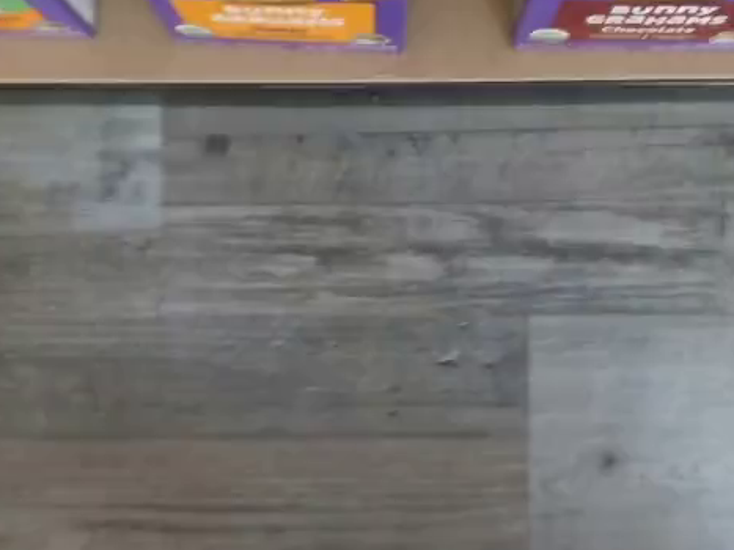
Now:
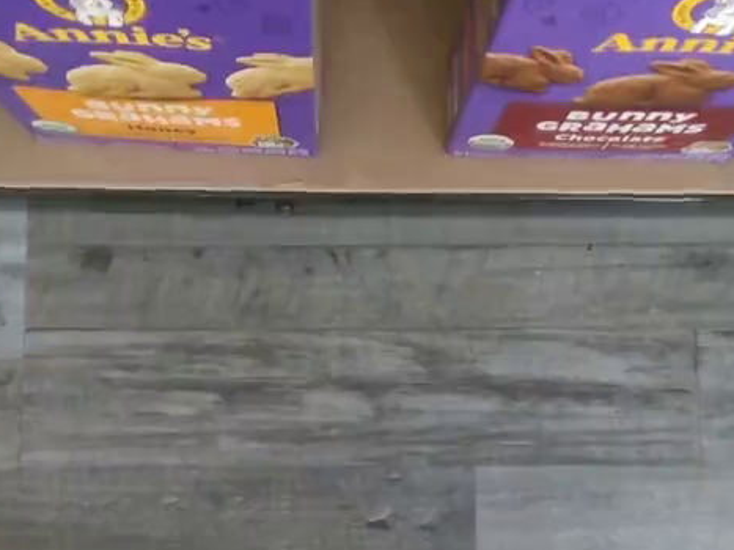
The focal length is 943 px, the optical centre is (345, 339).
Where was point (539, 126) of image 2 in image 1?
[589, 20]
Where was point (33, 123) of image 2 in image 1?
[177, 27]
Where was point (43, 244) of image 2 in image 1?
[174, 133]
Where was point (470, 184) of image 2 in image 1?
[530, 73]
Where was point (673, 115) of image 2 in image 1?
[699, 8]
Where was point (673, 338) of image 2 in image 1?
[704, 207]
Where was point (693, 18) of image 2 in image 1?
out of view
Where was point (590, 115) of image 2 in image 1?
[630, 9]
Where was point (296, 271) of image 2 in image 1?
[381, 153]
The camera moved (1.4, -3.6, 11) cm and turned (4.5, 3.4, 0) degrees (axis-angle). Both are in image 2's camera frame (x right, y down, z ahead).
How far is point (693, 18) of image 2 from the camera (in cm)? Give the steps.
In image 1: out of view, so can't triangulate
Depth by eye ≈ 30.6 cm
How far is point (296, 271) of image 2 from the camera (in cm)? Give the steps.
In image 1: (381, 153)
Lens distortion: small
Corrected for the turn = (381, 153) rotated by (-4.5, -3.4, 0) degrees = (325, 229)
Disparity in y = 229 - 271 = -42 px
Pixels from centre = 229 - 339 = -110 px
Depth = (focal length × move down - pixels from centre × move ahead) / disparity = (943 × (-3.6) - (-110) × 11) / (-42) = (-3394.8 - (-1210)) / (-42) = -2184.8 / (-42) = 52.0 cm
